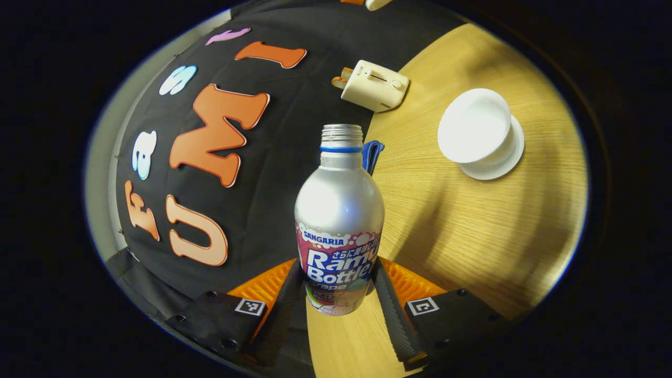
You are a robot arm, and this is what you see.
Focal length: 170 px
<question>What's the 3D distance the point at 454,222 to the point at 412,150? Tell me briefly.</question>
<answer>~18.0cm</answer>
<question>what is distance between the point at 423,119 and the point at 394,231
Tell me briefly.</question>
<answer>About 23.3cm, straight-line.</answer>
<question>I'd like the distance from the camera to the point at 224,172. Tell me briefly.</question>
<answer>Maybe 45.7cm.</answer>
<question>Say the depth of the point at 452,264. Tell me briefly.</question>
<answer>Around 11.7cm.</answer>
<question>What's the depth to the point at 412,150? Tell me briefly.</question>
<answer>Somewhere near 27.2cm.</answer>
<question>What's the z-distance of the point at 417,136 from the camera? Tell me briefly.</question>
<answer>Somewhere near 26.5cm.</answer>
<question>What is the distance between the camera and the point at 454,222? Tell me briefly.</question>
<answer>Somewhere near 13.9cm.</answer>
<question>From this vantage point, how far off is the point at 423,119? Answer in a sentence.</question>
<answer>The point at 423,119 sits about 25.3cm away.</answer>
